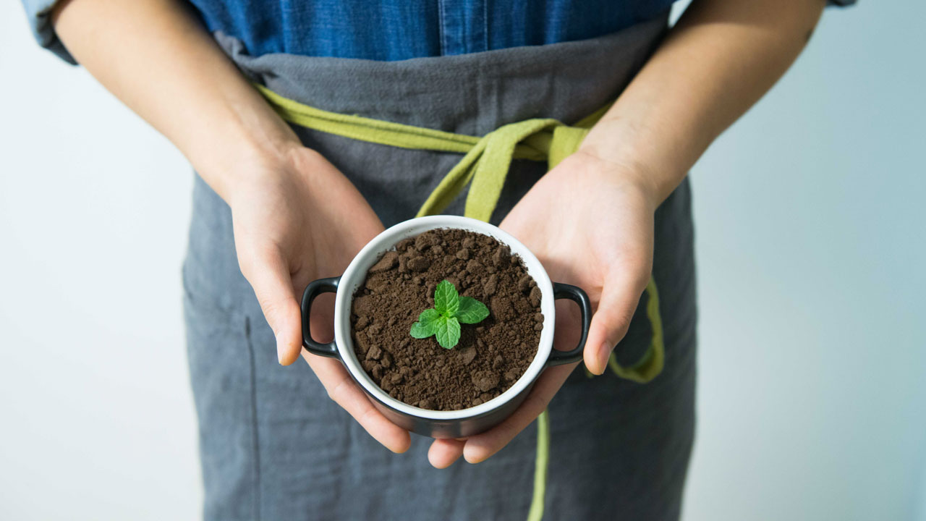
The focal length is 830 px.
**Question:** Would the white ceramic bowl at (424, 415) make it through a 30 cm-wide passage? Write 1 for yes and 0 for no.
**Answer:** 1

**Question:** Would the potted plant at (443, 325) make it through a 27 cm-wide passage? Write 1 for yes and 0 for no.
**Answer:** 1

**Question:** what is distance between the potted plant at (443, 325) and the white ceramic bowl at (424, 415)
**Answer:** About 5 cm

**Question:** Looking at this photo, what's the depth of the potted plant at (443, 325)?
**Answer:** About 44 cm

